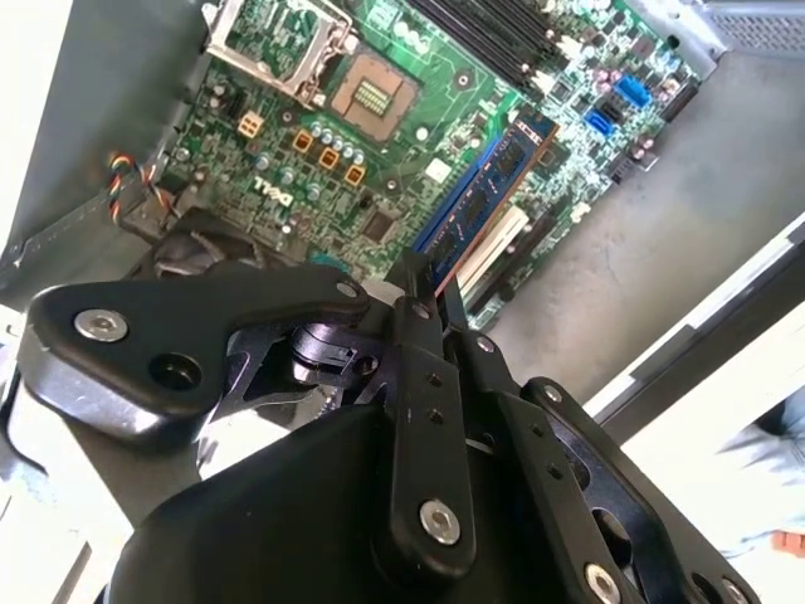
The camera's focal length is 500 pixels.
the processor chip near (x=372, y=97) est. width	1.6 in.
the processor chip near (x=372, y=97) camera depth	11.5 in.
